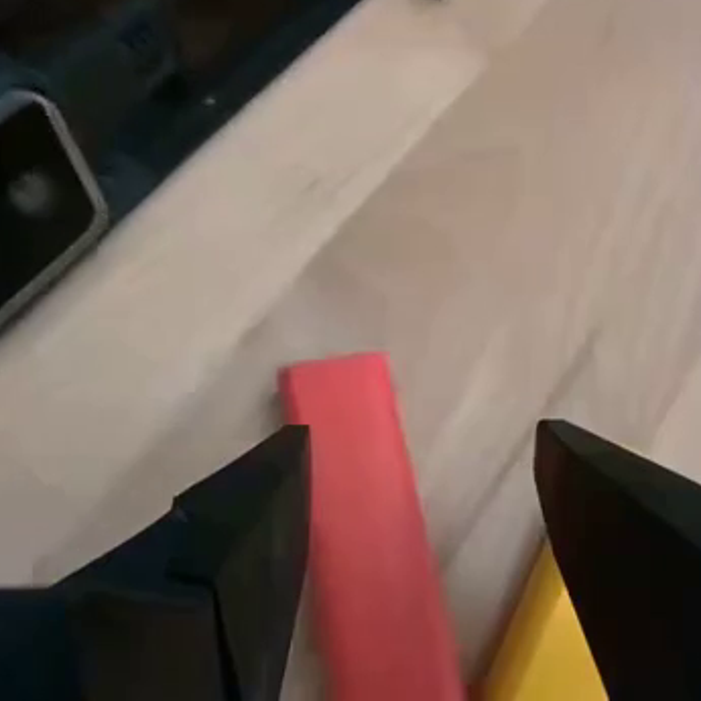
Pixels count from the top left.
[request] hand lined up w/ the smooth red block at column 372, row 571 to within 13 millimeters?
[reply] no
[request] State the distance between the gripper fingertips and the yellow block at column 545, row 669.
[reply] around 47 millimeters
